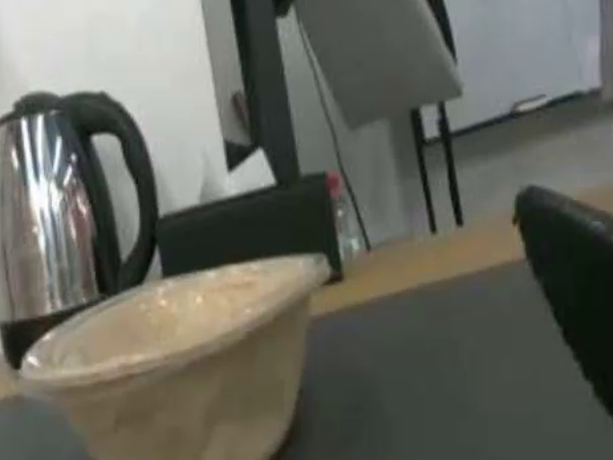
Operator: Please report the distance between the lens and the surface at (443, 309). (in centimetres) No need to be exact. Just the number.
Robot: 58
Operator: Please report the distance between the lens and the surface at (316, 402). (in centimetres) No need to be exact. Just the number.
Robot: 44
Operator: Please report the distance between the lens and the surface at (132, 397). (in centimetres) No need to be exact. Just the number.
Robot: 28
Operator: Please report the distance between the lens and the surface at (552, 450). (in centimetres) No need to be exact. Just the number.
Robot: 33
Operator: Please report the distance between the lens and the surface at (63, 214). (in centimetres) No need to be exact. Just the number.
Robot: 73
Operator: Please report the distance between the lens and the surface at (500, 170). (in centimetres) No need to be exact. Just the number.
Robot: 287
